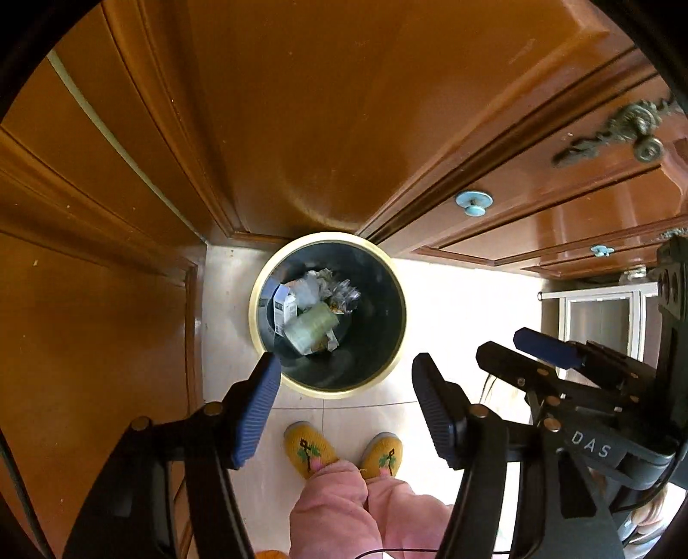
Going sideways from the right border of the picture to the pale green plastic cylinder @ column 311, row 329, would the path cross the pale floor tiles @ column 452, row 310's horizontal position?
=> yes
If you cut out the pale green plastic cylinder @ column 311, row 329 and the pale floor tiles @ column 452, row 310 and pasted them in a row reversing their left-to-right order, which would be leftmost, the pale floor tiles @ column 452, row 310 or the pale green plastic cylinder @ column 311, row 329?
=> the pale floor tiles
